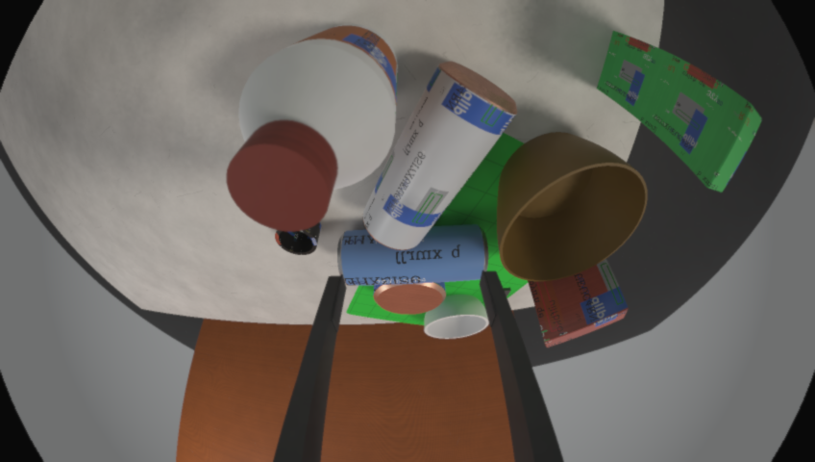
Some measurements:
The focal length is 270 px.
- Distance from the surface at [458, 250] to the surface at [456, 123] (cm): 12.2
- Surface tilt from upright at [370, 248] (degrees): 20
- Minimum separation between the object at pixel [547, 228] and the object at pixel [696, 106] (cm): 2.8
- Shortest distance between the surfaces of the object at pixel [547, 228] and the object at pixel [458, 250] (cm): 1.5
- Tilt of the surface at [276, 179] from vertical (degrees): 90
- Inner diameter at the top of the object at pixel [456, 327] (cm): 8.9
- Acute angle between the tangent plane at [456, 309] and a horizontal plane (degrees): 86
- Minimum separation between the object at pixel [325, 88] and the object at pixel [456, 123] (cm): 1.5
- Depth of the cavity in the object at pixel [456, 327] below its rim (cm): 3.3
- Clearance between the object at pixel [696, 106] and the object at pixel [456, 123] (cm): 8.2
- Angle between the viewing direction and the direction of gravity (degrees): 48
